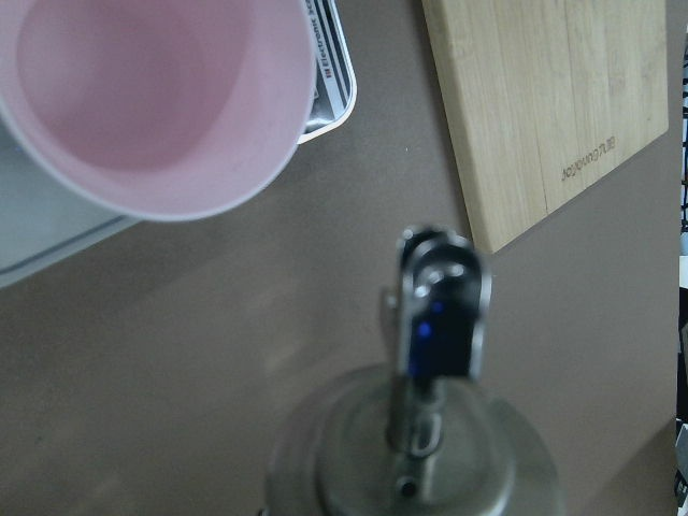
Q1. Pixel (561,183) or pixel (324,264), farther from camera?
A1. It would be pixel (561,183).

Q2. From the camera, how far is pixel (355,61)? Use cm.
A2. Approximately 28.0 cm.

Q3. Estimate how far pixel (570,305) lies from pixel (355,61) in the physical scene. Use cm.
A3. The distance is about 31.1 cm.

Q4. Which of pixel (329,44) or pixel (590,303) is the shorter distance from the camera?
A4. Should be pixel (329,44).

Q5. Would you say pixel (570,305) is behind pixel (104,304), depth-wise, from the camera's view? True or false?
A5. true

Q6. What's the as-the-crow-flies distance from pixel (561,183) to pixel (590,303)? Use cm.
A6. Around 15.6 cm, point to point.

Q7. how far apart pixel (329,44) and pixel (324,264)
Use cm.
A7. Somewhere around 12.2 cm.

